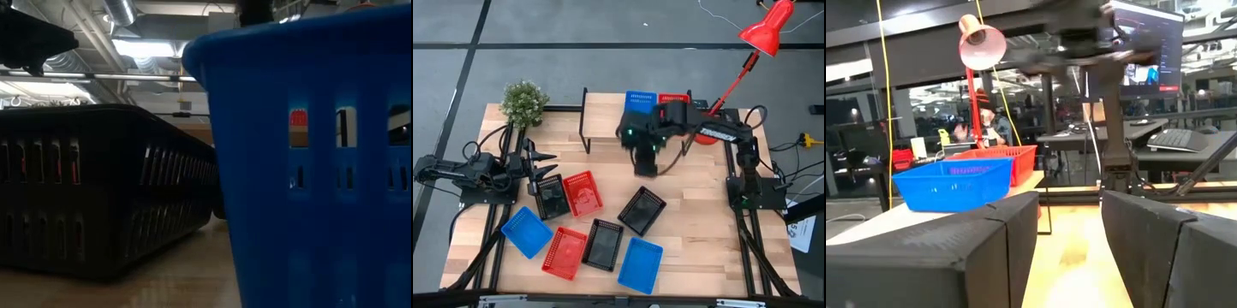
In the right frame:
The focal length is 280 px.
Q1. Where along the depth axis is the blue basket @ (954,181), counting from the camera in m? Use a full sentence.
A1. The range from the camera to the blue basket @ (954,181) is 0.40 m.

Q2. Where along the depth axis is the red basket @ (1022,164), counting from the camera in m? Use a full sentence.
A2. The range from the camera to the red basket @ (1022,164) is 0.55 m.

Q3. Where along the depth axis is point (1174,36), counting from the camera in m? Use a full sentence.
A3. The range from the camera to point (1174,36) is 1.33 m.

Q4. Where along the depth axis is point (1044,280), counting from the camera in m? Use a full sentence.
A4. The range from the camera to point (1044,280) is 0.50 m.

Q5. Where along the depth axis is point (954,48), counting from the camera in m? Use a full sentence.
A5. The range from the camera to point (954,48) is 3.49 m.

